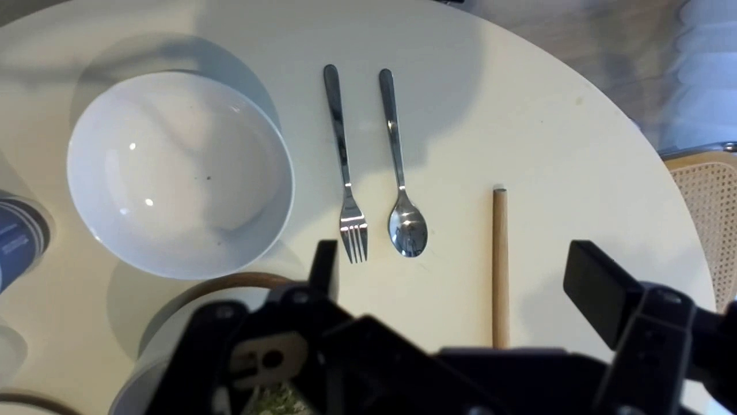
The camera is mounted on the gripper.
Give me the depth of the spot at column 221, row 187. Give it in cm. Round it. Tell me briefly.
The camera is 40 cm from the spot at column 221, row 187.

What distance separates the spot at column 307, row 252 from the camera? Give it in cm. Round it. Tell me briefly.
Somewhere near 44 cm.

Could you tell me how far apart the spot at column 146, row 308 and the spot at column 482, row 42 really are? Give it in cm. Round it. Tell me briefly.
Roughly 43 cm in a straight line.

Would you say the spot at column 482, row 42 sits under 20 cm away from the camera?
no

